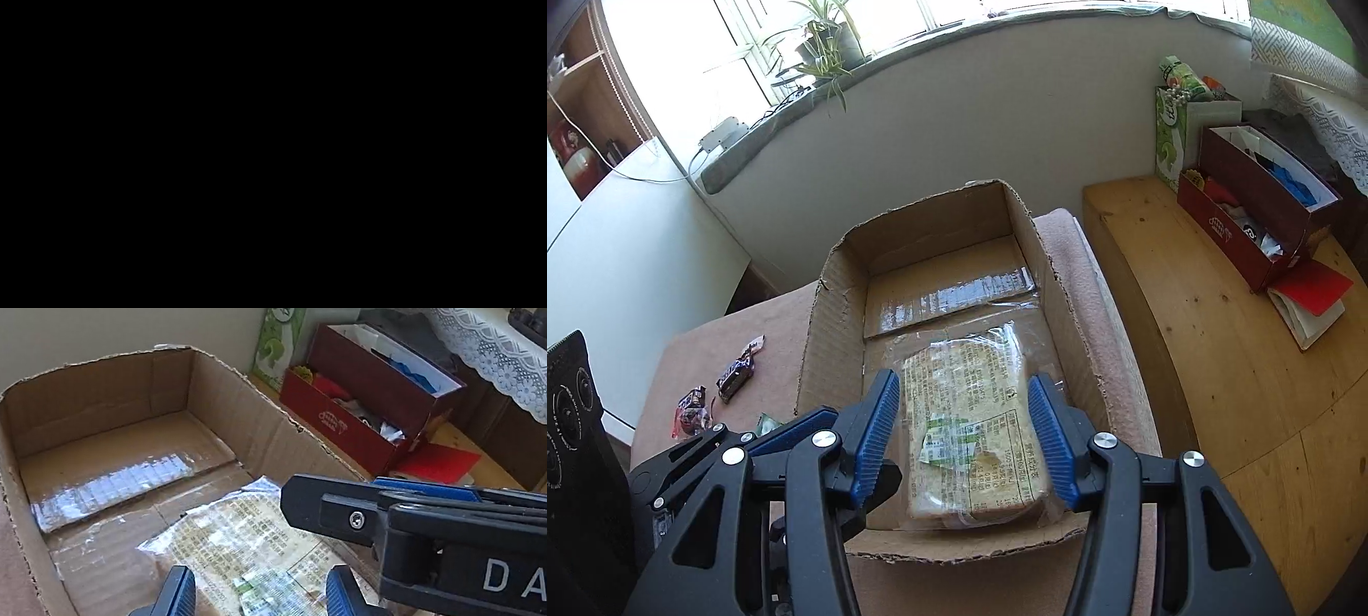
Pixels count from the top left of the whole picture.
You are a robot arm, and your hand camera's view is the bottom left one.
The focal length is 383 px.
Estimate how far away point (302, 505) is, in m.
0.126
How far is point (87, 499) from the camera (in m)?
0.232
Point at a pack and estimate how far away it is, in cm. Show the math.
Position in the image: (261, 593)
Edge pixels: (240, 608), (299, 591)
Span in pixels = sqrt((299 - 240)**2 + (608 - 591)**2) = 61 px
Physical span ~ 2.9 cm
Depth = focal length * physical span / span in pixels = 383 * 2.9 / 61 = 18.2 cm
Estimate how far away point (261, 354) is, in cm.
88.0
